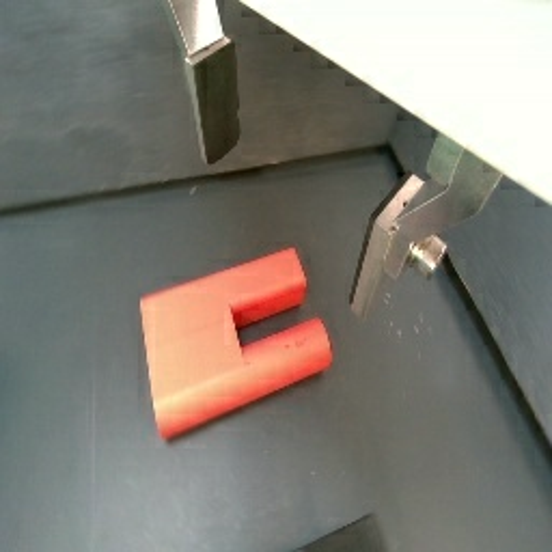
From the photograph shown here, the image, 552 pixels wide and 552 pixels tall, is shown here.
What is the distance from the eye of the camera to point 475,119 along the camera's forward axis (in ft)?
0.18

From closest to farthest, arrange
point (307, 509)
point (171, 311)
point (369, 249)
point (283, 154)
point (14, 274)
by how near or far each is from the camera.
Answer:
point (369, 249)
point (307, 509)
point (171, 311)
point (14, 274)
point (283, 154)

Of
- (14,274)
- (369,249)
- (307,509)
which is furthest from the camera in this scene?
(14,274)

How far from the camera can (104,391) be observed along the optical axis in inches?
7.82

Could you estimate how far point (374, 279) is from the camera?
118mm

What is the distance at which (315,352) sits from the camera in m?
0.19

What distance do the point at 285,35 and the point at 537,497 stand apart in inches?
11.16

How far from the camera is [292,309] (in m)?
0.23

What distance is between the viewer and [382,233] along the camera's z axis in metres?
0.11

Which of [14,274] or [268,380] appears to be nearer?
[268,380]

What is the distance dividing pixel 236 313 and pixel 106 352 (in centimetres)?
8.4

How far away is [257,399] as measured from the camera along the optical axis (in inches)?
7.95

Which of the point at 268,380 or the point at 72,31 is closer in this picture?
the point at 268,380

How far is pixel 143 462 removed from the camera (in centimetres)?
18.3

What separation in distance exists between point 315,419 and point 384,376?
5.1 cm

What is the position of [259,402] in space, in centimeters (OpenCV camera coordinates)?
(-0.6, 5.7, 20.1)

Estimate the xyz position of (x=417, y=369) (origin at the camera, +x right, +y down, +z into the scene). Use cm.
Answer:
(9.5, 4.5, 21.6)

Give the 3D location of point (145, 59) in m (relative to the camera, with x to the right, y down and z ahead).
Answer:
(-0.092, -0.121, 0.247)

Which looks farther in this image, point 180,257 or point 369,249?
point 180,257

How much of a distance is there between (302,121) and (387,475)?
20.6 centimetres

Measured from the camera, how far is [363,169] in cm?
29.7

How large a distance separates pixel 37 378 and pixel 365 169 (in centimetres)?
27.1

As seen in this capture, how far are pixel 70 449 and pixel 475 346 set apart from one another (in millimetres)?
256
